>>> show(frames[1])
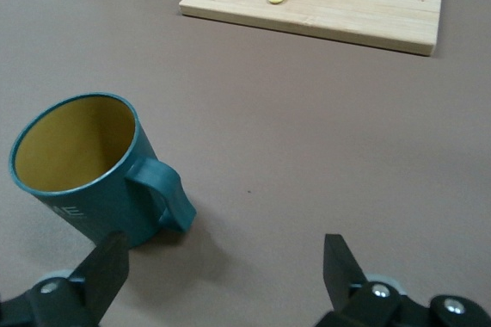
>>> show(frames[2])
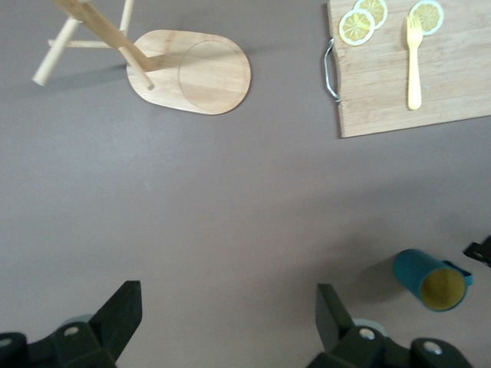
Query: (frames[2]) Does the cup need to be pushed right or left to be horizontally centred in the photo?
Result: Left
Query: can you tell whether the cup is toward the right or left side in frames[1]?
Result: Left
